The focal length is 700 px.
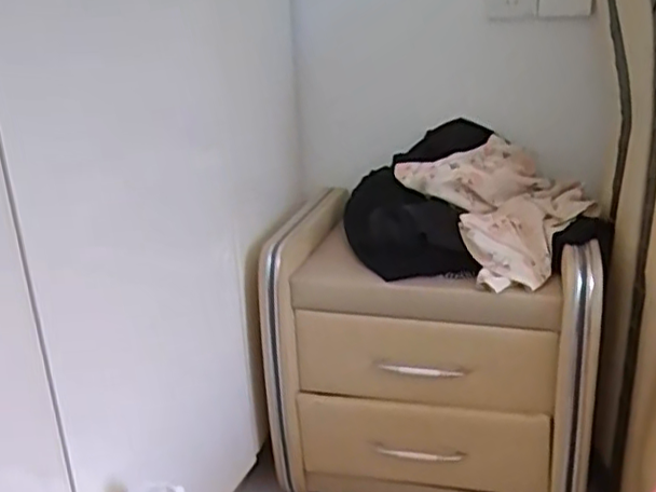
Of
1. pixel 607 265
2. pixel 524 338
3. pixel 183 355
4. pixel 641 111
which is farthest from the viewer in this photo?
pixel 524 338

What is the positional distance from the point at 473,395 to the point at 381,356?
0.520ft

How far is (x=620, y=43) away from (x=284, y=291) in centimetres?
52.0

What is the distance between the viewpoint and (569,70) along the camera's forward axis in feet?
3.17

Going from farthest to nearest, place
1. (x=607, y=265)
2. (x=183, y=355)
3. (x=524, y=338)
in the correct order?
(x=524, y=338), (x=183, y=355), (x=607, y=265)

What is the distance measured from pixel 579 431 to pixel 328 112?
542 millimetres

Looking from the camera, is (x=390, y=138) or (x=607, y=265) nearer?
(x=607, y=265)

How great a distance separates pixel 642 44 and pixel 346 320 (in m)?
0.59

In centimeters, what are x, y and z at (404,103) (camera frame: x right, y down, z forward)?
(11.4, -21.4, 104.5)

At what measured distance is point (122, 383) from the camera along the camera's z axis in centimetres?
100.4

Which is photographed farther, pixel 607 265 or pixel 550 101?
pixel 550 101

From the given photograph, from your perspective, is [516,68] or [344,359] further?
[344,359]

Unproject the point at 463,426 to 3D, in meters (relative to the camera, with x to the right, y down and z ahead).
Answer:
(0.217, 0.290, 1.119)

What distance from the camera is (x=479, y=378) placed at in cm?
110.9

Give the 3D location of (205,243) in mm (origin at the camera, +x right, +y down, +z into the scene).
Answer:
(-134, -3, 765)

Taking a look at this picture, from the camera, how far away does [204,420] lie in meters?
1.05

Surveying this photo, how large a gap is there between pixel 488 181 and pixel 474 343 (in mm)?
274

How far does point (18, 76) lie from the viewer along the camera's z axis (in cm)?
35.7

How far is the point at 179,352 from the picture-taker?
97.9cm

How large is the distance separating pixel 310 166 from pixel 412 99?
0.22 meters

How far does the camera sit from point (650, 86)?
0.73 meters

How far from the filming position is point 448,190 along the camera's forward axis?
0.99 metres

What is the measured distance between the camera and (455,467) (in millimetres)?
1131
